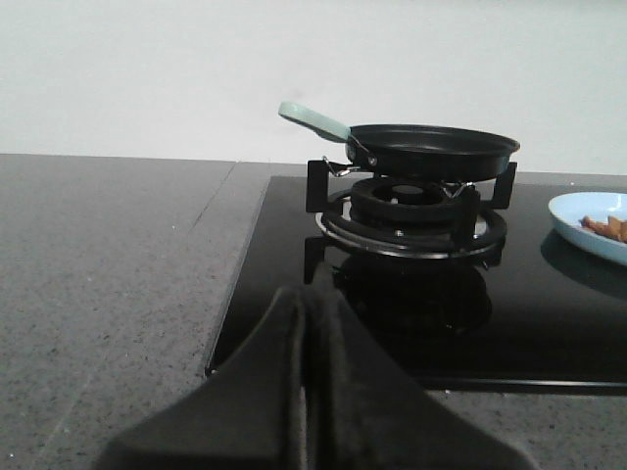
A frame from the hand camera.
From where the picture was taken, pixel (9, 27) is about 66.4 centimeters away.
The distance between the camera and pixel (509, 407) comes out to 24.0 centimeters.
A straight line from pixel (175, 88) to pixel (386, 18) would be 31.3 centimeters long.
